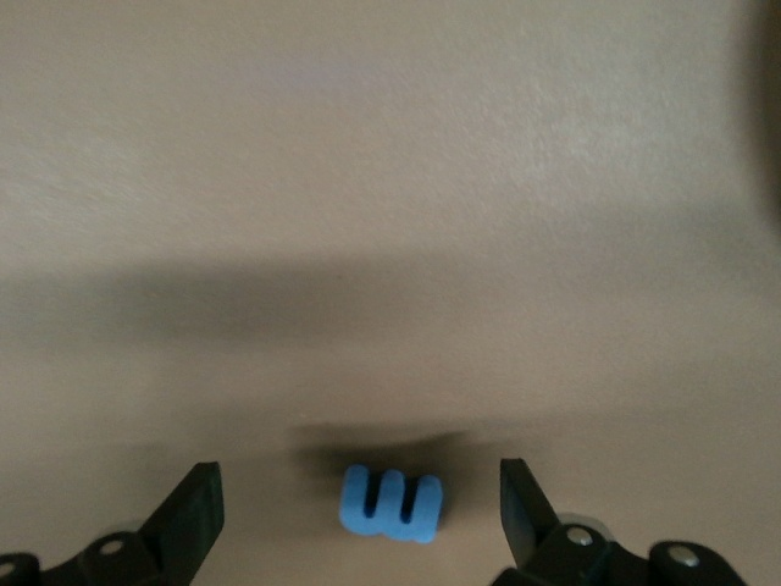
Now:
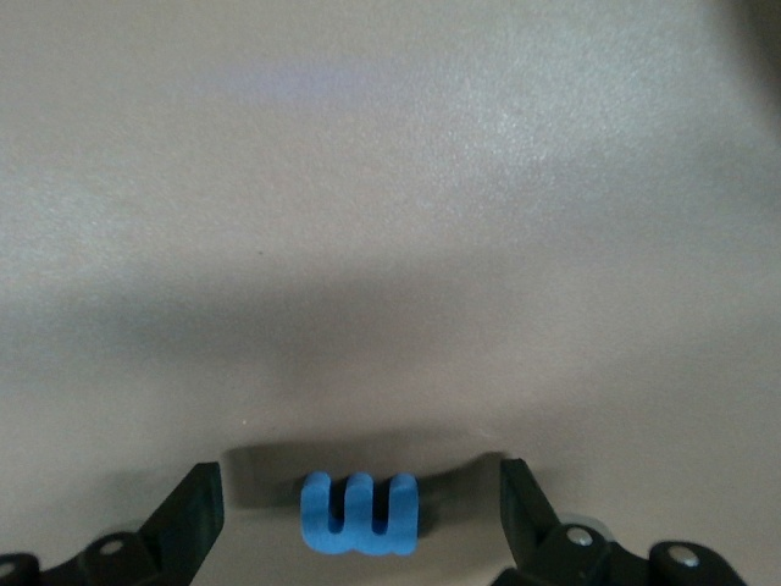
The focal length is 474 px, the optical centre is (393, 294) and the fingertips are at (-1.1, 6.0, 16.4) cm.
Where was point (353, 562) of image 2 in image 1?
[380, 543]
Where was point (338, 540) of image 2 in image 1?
[370, 523]
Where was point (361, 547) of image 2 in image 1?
[388, 532]
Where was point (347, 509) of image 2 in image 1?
[381, 498]
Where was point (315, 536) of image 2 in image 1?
[351, 518]
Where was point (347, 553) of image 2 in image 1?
[376, 536]
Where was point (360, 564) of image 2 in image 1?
[386, 546]
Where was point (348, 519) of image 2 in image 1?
[380, 506]
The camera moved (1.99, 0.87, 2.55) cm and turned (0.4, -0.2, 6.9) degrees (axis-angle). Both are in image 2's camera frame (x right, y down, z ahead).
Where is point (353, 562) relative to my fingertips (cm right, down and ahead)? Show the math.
In image 1: (380, 543)
Lens distortion: small
With the camera's turn undone = (380, 543) rotated by (-0.4, 0.2, -6.9) degrees = (412, 547)
Disparity in x = 412 - 353 = 59 px
Pixels from centre = 412 - 393 = 19 px
Depth = (focal length * move right - pixels from centre * move ahead) / disparity = (474 * 1.99 - 19 * 2.55) / 59 = (943.26 - 48.45) / 59 = 894.81 / 59 = 15.2 cm
Right of the camera = (x - centre x) * depth / focal length = (353 - 393) * 15.2 / 474 = -1.3 cm
Down from the camera = (y - centre y) * depth / focal length = (562 - 294) * 15.2 / 474 = 8.6 cm
Offset = (right, down, depth) - fingertips = (-1.3, 8.6, 15.2) - (-1.1, 6.0, 16.4) = (-0.2, 2.6, -1.2) cm
Would the fingertips close on that exact spot? no
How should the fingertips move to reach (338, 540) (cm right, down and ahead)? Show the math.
In image 1: (370, 523)
Lens distortion: small
With the camera's turn undone = (370, 523) rotated by (-0.4, 0.2, -6.9) degrees = (400, 528)
Disparity in x = 400 - 338 = 62 px
Pixels from centre = 400 - 393 = 7 px
Depth = (focal length * move right - pixels from centre * move ahead) / disparity = (474 * 1.99 - 7 * 2.55) / 62 = (943.26 - 17.85) / 62 = 925.41 / 62 = 14.9 cm
Right of the camera = (x - centre x) * depth / focal length = (338 - 393) * 14.9 / 474 = -1.7 cm
Down from the camera = (y - centre y) * depth / focal length = (540 - 294) * 14.9 / 474 = 7.7 cm
Offset = (right, down, depth) - fingertips = (-1.7, 7.7, 14.9) - (-1.1, 6.0, 16.4) = (-0.6, 1.7, -1.5) cm
Would the fingertips close on that exact spot? maybe
